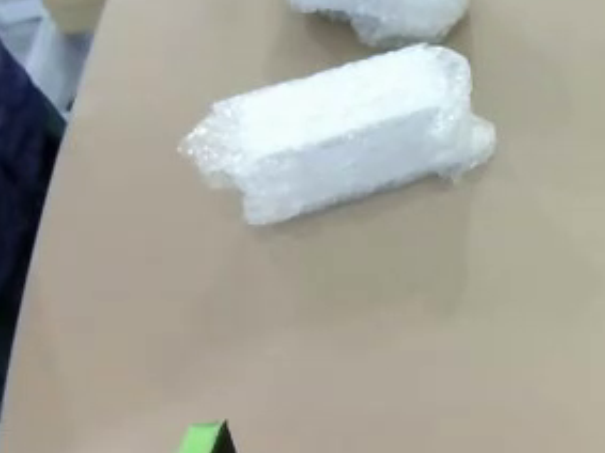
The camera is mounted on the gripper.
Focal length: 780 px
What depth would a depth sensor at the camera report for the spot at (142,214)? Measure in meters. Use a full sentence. Along the camera's viewing axis, the spot at (142,214) is 0.561 m out.
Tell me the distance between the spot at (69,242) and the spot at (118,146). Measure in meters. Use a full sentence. The segment joining the spot at (69,242) and the spot at (118,146) has a length of 0.084 m.
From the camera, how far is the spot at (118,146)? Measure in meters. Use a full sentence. The scene depth at the spot at (118,146) is 0.593 m.
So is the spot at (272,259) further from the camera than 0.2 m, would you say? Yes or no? yes
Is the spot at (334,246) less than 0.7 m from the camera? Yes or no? yes
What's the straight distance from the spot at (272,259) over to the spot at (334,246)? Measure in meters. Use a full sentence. The straight-line distance between the spot at (272,259) and the spot at (334,246) is 0.043 m.
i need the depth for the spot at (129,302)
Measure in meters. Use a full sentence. The estimated depth of the spot at (129,302) from the camera is 0.533 m.
